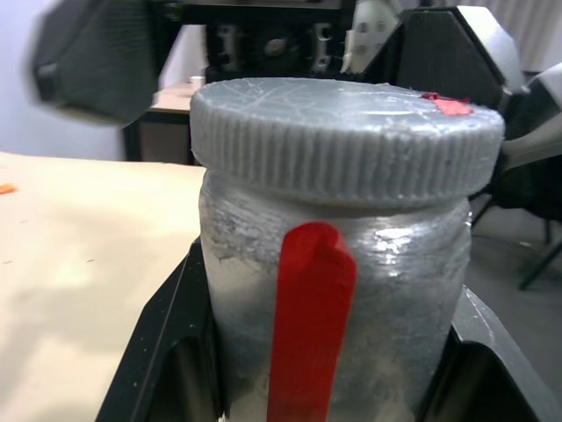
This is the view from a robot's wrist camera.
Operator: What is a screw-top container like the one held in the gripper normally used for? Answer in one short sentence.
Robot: It is normally used to store things and keep them sealed inside.
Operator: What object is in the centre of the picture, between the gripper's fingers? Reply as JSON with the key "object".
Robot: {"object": "silver-grey jar"}
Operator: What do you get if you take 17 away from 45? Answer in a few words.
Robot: Twenty-eight.
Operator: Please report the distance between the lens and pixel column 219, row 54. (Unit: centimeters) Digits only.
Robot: 12.1
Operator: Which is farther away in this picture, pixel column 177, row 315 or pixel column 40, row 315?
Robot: pixel column 40, row 315
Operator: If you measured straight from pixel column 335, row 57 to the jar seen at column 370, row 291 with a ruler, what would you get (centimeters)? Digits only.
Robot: 9.3
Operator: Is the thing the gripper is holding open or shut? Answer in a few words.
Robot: It is shut.
